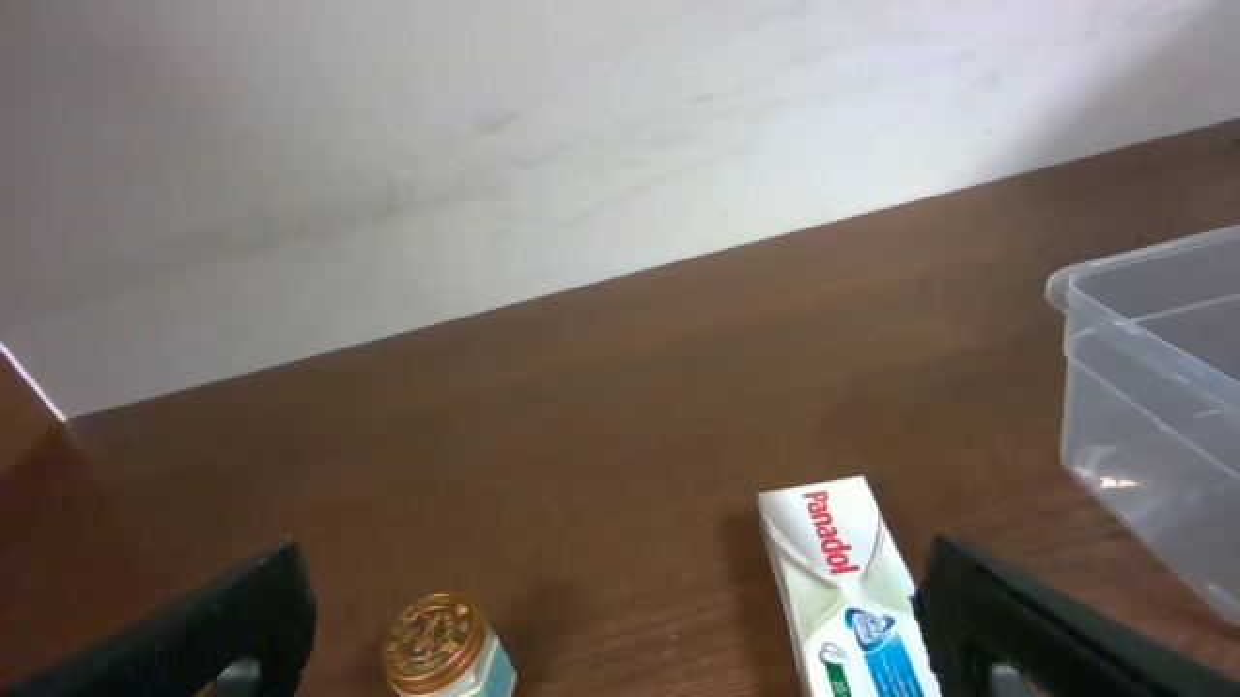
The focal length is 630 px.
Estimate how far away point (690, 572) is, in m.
0.305
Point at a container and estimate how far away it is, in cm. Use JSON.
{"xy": [1147, 301], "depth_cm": 27.7}
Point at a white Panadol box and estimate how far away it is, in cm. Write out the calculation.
Location: (841, 572)
Opposite edges: (786, 611), (909, 579)
Size in pixels = sqrt((909 - 786)^2 + (611 - 579)^2) = 127 px
Actual size: about 4.9 cm
Distance from the camera = focal length * actual size / size in pixels = 630 * 4.9 / 127 = 24.3 cm
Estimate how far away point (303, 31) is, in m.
0.517
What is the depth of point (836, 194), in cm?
61.9
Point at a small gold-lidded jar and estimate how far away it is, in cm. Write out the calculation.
Location: (446, 659)
Opposite edges: (384, 644), (498, 644)
Size in pixels = 498 - 384 = 114 px
Actual size: about 4.4 cm
Distance from the camera = focal length * actual size / size in pixels = 630 * 4.4 / 114 = 24.3 cm
